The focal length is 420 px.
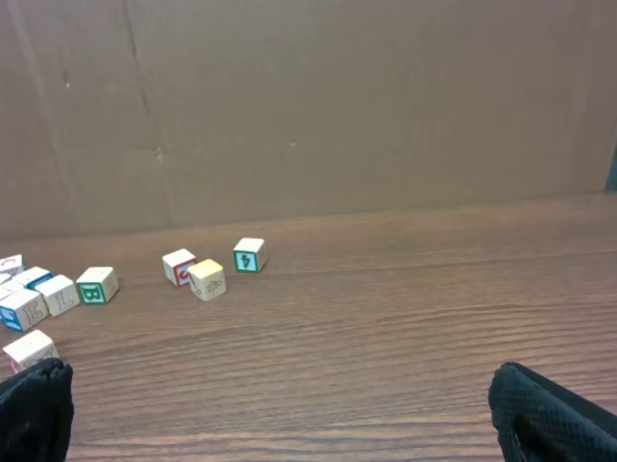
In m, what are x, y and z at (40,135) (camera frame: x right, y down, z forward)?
(-0.373, -0.133, 0.560)

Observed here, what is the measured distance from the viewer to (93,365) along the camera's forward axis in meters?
0.369

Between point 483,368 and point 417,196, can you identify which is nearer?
point 483,368

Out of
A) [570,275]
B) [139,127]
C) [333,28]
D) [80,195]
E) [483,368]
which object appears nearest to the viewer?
[483,368]

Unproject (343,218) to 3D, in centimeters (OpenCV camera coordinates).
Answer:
(5.2, -1.8, 62.2)

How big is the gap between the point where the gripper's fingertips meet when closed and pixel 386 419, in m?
0.240

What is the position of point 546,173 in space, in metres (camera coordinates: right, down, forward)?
(0.356, -0.086, 0.634)

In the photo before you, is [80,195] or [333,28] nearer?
[333,28]

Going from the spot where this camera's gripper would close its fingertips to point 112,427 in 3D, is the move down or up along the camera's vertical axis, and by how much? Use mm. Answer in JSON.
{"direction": "down", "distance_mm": 114}

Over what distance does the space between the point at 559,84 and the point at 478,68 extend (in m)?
0.117

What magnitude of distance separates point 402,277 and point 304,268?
115mm

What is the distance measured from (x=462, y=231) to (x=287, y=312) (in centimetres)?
27.8

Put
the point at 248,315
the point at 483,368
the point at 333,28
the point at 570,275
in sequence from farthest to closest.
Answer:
the point at 333,28
the point at 570,275
the point at 248,315
the point at 483,368

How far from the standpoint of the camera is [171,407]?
1.055ft

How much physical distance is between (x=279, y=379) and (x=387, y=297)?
15.2cm

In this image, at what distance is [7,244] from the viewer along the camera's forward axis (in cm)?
61.4

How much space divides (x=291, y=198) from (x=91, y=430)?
40.3 cm

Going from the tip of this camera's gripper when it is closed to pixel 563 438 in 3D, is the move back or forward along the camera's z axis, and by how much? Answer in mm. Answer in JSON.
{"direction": "back", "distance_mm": 22}

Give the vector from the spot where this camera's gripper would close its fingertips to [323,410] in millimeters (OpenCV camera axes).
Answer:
(15, 100, 219)

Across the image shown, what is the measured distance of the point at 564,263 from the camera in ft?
1.563

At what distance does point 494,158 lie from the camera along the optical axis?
24.37 inches

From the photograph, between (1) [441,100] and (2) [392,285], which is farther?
(1) [441,100]

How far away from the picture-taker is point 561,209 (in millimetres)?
609

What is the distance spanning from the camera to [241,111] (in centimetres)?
56.4

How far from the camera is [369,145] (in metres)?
0.598

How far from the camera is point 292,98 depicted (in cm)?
56.2

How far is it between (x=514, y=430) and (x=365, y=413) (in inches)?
9.41
